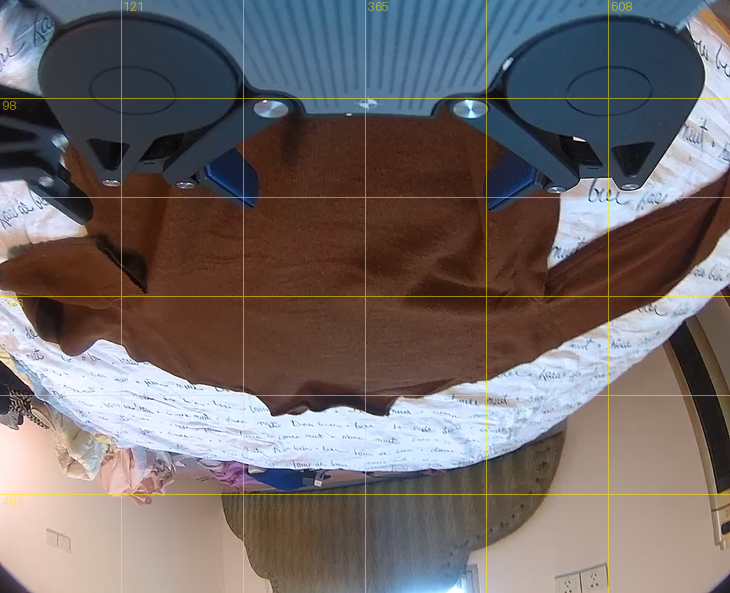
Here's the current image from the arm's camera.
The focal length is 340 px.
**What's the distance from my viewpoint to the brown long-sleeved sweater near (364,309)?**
around 27.9 centimeters

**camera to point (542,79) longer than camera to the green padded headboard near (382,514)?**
nope

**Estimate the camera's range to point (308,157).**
around 17.2 centimeters

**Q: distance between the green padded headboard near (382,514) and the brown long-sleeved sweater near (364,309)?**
around 120.7 centimeters

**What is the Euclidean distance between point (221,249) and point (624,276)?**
around 33.9 centimeters

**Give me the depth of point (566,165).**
around 7.7 centimeters

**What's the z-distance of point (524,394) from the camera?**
around 42.0 centimeters

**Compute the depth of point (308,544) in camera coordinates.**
around 124.1 centimeters

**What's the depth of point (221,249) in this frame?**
around 22.0 centimeters

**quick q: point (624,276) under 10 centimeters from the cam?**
nope

